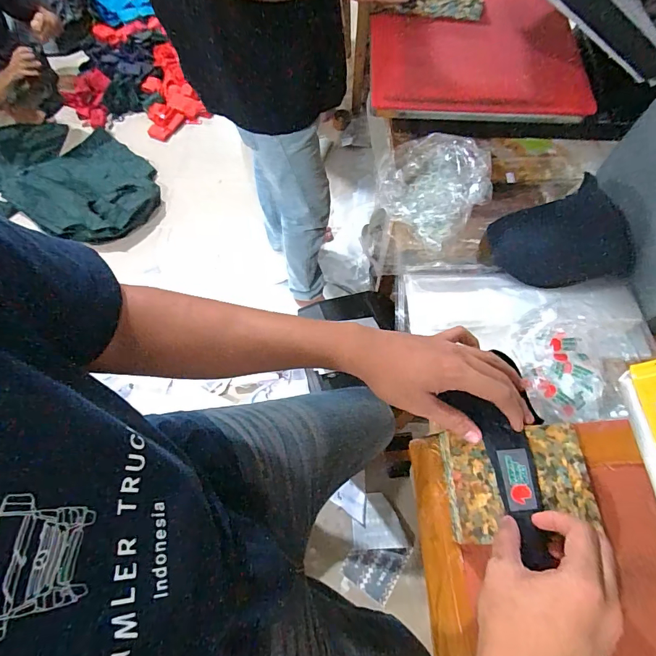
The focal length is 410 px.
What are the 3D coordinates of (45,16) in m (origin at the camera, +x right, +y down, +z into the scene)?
(-1.129, -1.243, 1.627)

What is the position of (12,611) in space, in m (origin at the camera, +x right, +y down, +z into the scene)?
(-0.174, 0.156, 0.224)

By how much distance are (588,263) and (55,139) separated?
7.217ft

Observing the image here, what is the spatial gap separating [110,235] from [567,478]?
5.713 feet

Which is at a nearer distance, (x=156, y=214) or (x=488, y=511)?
(x=488, y=511)

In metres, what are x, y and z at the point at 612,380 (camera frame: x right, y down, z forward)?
(0.401, 0.073, 0.573)

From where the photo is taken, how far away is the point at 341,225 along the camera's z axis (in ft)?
5.310

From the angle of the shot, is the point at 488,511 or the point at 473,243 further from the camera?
the point at 473,243

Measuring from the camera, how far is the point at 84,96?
1.882 metres

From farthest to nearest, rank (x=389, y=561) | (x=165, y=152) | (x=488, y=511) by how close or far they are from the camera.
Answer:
(x=165, y=152) → (x=389, y=561) → (x=488, y=511)

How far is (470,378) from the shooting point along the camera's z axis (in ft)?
1.264

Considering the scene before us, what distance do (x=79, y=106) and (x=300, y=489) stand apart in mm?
2145

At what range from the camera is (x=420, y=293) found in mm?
654

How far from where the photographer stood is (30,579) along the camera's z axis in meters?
0.238

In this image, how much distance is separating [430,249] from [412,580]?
0.947 metres

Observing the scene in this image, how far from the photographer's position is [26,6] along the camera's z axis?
62.61 inches

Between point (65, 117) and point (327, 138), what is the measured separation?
1194 millimetres

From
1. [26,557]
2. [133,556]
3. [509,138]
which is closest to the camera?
[26,557]

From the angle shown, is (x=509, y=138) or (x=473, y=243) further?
(x=509, y=138)

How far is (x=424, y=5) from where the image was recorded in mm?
764

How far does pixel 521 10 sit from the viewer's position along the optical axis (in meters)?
0.742

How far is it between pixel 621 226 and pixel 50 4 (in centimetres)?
231.3

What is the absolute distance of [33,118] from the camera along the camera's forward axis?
1821 mm
